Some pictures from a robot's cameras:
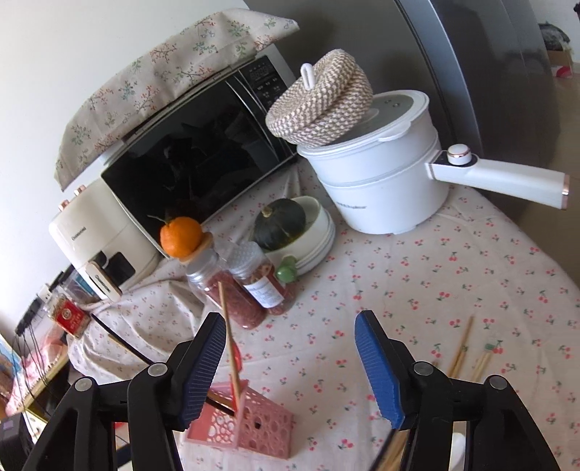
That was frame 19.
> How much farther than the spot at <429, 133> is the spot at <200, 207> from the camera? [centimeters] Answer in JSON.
{"result_cm": 24.2}
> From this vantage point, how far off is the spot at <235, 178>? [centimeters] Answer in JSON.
{"result_cm": 58.9}
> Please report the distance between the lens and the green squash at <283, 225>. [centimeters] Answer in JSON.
{"result_cm": 45.7}
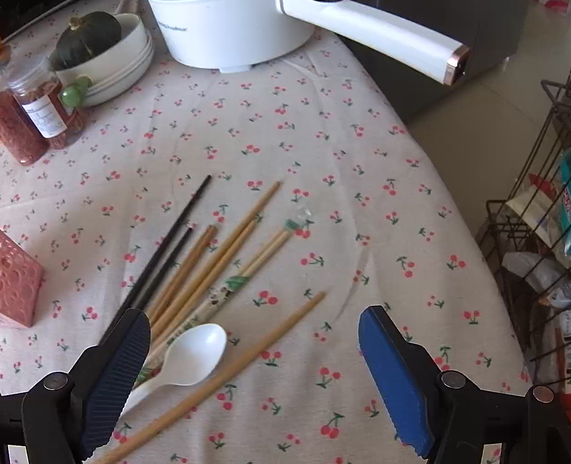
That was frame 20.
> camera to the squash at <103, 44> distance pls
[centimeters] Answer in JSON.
{"result_cm": 35.2}
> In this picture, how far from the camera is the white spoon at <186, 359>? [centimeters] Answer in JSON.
{"result_cm": 22.1}
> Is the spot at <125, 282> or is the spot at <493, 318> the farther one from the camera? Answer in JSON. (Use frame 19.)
{"result": "spot at <125, 282>"}
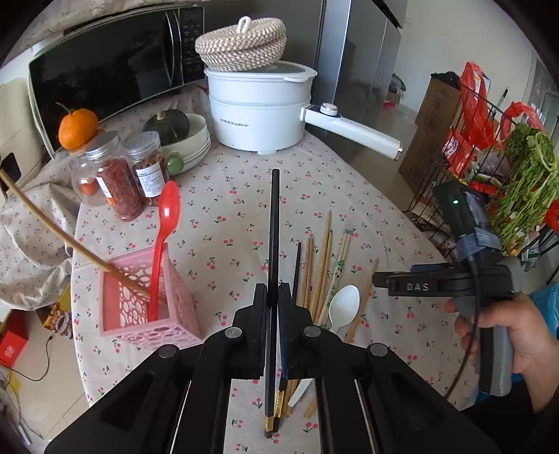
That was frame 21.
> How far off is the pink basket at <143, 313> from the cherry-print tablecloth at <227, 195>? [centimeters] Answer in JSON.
{"result_cm": 23.5}
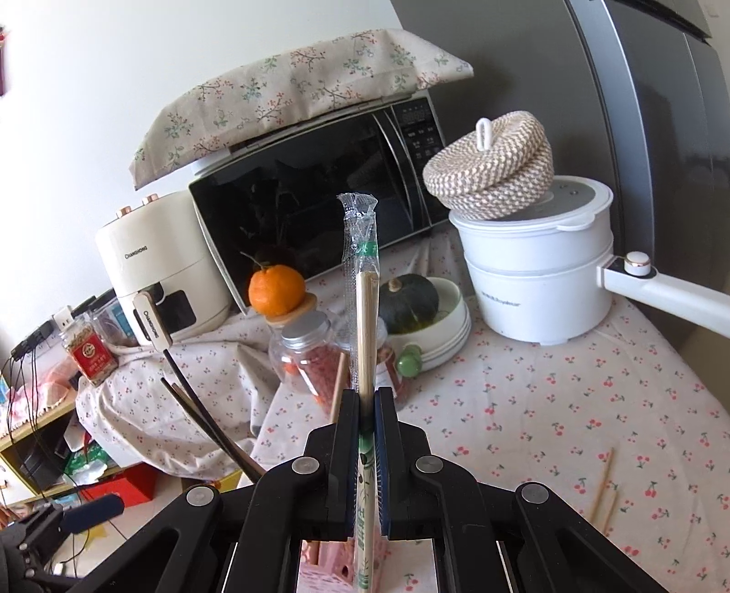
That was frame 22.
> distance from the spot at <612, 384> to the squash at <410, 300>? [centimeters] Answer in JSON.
{"result_cm": 29.1}
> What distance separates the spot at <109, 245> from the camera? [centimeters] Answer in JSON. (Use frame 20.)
{"result_cm": 28.5}
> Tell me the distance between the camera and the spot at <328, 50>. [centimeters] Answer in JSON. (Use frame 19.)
{"result_cm": 57.3}
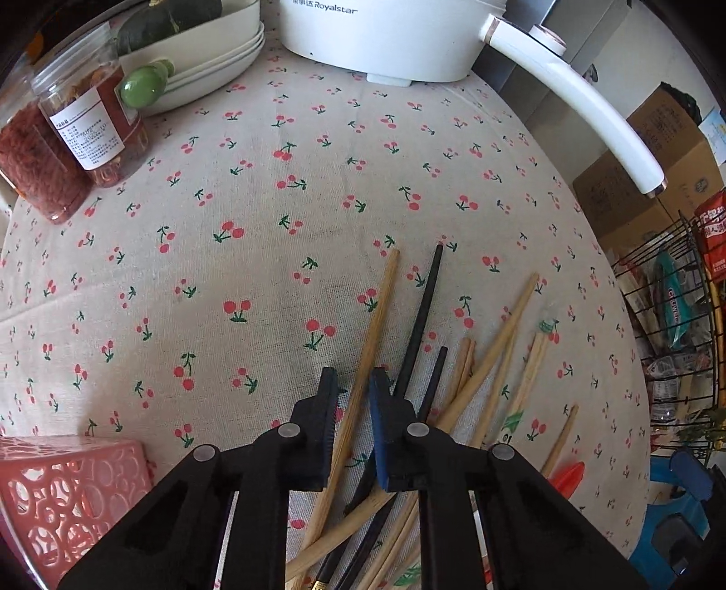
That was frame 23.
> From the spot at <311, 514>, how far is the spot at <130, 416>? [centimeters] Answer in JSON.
{"result_cm": 10.7}
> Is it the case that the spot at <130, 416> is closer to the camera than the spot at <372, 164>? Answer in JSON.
{"result": true}
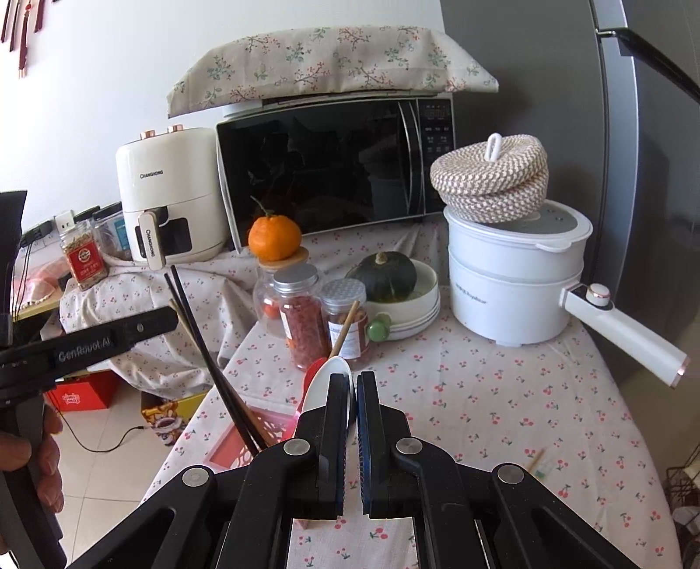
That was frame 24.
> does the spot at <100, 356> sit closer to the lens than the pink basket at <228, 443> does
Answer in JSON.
{"result": true}
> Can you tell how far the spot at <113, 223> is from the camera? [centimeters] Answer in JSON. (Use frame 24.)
{"result_cm": 62.1}
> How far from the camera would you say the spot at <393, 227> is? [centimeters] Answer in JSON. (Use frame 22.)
{"result_cm": 61.7}
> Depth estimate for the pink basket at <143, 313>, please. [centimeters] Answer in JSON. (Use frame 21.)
{"result_cm": 20.9}
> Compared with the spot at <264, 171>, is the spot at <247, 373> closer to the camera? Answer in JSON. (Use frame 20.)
{"result": true}
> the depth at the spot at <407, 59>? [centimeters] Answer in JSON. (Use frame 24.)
{"result_cm": 47.1}
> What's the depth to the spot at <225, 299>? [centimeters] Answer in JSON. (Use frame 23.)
{"result_cm": 13.0}
